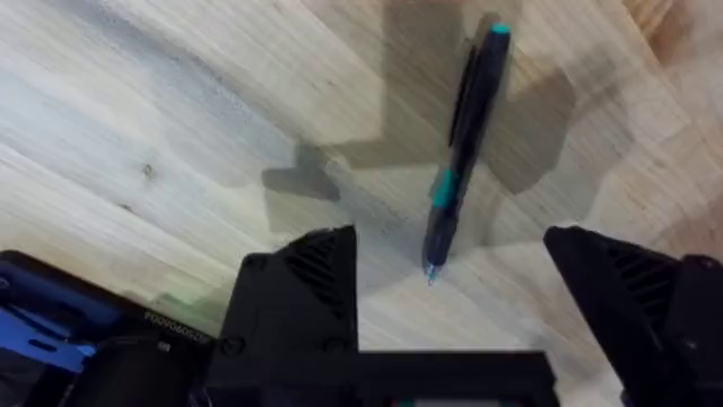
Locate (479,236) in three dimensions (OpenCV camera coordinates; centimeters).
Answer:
(7.1, 1.7, 24.2)

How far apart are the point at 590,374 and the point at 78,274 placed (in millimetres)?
372

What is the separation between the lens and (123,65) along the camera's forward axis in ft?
0.572

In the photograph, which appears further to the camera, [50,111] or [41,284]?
[41,284]

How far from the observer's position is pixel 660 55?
0.623 ft

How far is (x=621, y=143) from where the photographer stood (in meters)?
0.214

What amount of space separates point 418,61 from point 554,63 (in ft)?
0.207

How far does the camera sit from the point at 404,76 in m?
0.186

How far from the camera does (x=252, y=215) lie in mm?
221

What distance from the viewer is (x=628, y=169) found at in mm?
223

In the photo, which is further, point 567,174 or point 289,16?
point 567,174

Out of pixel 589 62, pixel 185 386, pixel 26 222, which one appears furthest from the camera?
pixel 185 386

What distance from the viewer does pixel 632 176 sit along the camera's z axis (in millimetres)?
226

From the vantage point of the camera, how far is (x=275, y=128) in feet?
0.641

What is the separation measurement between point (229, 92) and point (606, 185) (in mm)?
204

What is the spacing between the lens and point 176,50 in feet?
0.567

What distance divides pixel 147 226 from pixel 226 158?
0.203 feet

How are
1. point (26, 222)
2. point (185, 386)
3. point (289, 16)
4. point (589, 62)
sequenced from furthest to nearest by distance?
point (185, 386)
point (26, 222)
point (589, 62)
point (289, 16)

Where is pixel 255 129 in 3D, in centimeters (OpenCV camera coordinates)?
(-4.9, -3.7, 19.5)

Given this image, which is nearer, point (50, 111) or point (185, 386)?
point (50, 111)

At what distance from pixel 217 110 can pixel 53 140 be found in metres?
0.078

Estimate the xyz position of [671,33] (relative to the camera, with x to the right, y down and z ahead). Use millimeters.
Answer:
(141, -78, 185)

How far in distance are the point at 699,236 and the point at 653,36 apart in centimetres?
14.3
